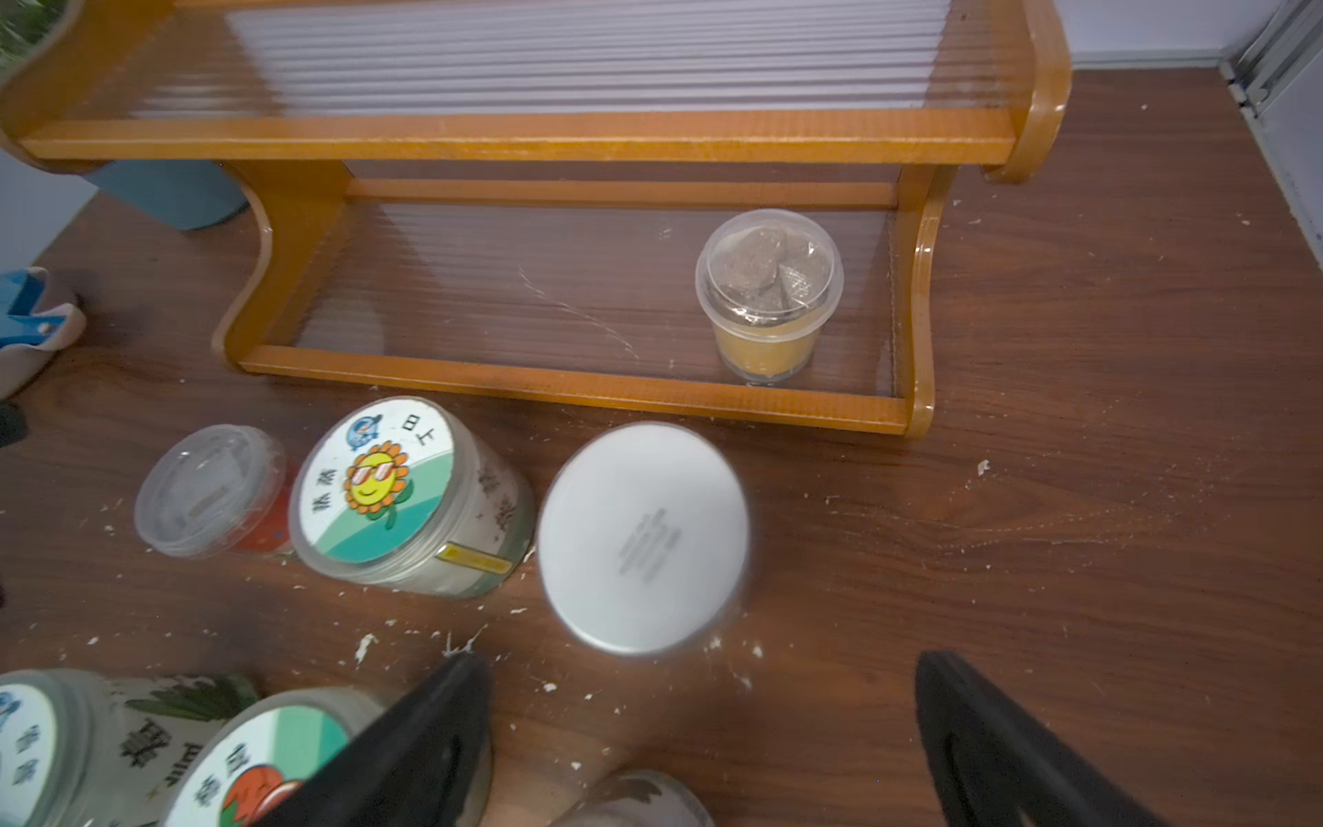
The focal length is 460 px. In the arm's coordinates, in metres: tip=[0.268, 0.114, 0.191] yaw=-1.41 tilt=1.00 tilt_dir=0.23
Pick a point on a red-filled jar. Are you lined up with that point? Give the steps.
Red-filled jar: at (213, 495)
Spot straight below the gripper: (717, 697)
Offset right in the picture ~ -0.272 m
Offset up in the picture ~ 0.087 m
Picture right, in the arm's axes = (cos(yaw), sin(yaw)) = (cos(-1.41), sin(-1.41)) = (0.160, -0.987)
Picture up, in the arm's axes = (-sin(yaw), cos(yaw)) = (0.987, 0.160)
Move = offset right * picture right + offset up * picture up = -0.272 * (0.160, -0.987) + 0.087 * (0.987, 0.160) = (0.042, 0.282) m
Goal = tip + move = (0.268, 0.114) + (0.042, 0.282) = (0.310, 0.396) m
Distance to move = sqrt(0.042**2 + 0.282**2) = 0.285 m
Lined up (within 0.02 m)? 0.285 >= 0.02, so no
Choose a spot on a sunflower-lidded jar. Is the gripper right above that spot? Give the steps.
Sunflower-lidded jar: at (411, 509)
Spot straight below the gripper: (717, 697)
Offset right in the picture ~ -0.137 m
Offset up in the picture ~ 0.068 m
Picture right, in the arm's axes = (cos(yaw), sin(yaw)) = (cos(-1.41), sin(-1.41)) = (0.160, -0.987)
Picture up, in the arm's axes = (-sin(yaw), cos(yaw)) = (0.987, 0.160)
Move = offset right * picture right + offset up * picture up = -0.137 * (0.160, -0.987) + 0.068 * (0.987, 0.160) = (0.045, 0.146) m
Goal = tip + move = (0.268, 0.114) + (0.045, 0.146) = (0.313, 0.260) m
Distance to move = sqrt(0.045**2 + 0.146**2) = 0.153 m
Lined up (within 0.02 m)? 0.153 >= 0.02, so no
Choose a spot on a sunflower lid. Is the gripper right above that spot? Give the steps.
Sunflower lid: at (369, 492)
Spot straight below the gripper: (717, 697)
Offset right in the picture ~ -0.161 m
Offset up in the picture ~ 0.077 m
Picture right, in the arm's axes = (cos(yaw), sin(yaw)) = (cos(-1.41), sin(-1.41)) = (0.160, -0.987)
Picture up, in the arm's axes = (-sin(yaw), cos(yaw)) = (0.987, 0.160)
Move = offset right * picture right + offset up * picture up = -0.161 * (0.160, -0.987) + 0.077 * (0.987, 0.160) = (0.050, 0.171) m
Goal = tip + move = (0.268, 0.114) + (0.050, 0.171) = (0.318, 0.285) m
Distance to move = sqrt(0.050**2 + 0.171**2) = 0.178 m
Lined up (within 0.02 m)? 0.178 >= 0.02, so no
